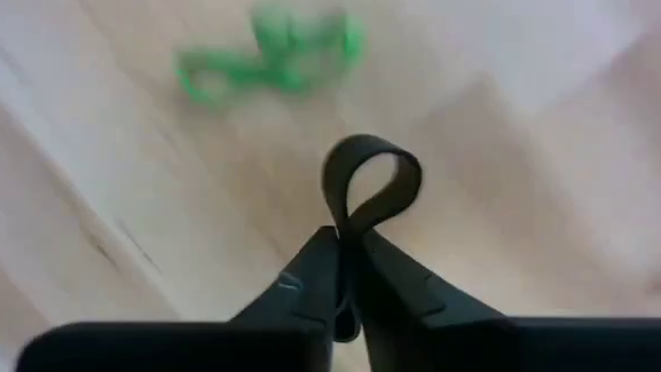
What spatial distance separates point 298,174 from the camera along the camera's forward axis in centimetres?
12.3

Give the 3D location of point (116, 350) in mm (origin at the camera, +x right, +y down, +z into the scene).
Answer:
(-19, 15, 33)

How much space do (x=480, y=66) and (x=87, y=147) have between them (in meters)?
0.13

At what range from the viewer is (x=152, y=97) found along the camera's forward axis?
121mm

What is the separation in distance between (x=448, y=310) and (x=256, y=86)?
3.46 inches

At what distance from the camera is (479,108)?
0.382ft

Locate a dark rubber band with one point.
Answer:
(374, 186)

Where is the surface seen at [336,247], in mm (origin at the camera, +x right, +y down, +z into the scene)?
(1, 15, 92)

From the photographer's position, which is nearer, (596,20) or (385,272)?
(385,272)

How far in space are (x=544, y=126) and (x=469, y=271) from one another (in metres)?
0.05

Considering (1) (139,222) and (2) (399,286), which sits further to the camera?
(1) (139,222)

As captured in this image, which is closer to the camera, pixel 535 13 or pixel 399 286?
pixel 399 286

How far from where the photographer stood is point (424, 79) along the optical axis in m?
0.12

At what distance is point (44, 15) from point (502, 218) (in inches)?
6.47

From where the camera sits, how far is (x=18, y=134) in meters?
0.12

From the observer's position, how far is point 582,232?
12.2 centimetres

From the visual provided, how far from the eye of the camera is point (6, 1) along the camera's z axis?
0.12 m

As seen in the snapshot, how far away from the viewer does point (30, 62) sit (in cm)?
12.0
